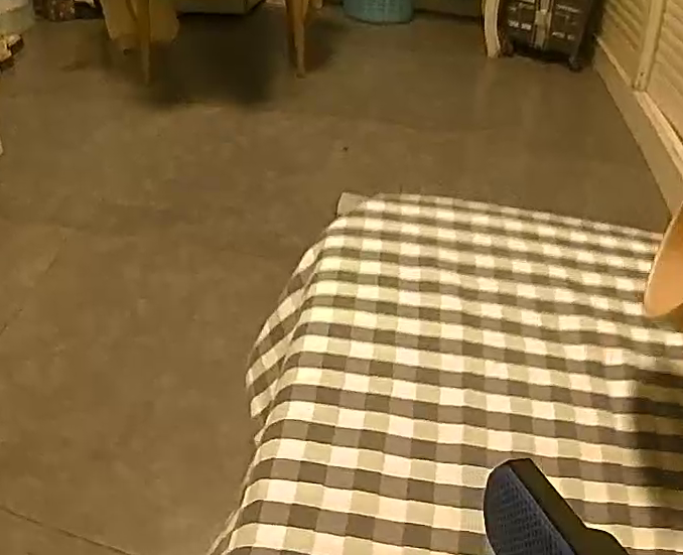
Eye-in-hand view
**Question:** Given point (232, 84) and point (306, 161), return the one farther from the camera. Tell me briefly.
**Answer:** Point (232, 84) is further away.

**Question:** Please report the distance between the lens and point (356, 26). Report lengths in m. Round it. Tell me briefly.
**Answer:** Point (356, 26) sits about 2.2 meters away.

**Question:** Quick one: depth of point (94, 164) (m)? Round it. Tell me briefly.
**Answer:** Around 1.4 meters.

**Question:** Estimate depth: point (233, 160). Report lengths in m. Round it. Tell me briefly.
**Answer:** It's roughly 1.4 meters from the lens.

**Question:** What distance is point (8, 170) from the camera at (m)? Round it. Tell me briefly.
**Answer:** It's about 1.3 meters away.

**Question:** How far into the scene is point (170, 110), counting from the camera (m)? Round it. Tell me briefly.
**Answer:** Close to 1.6 meters.

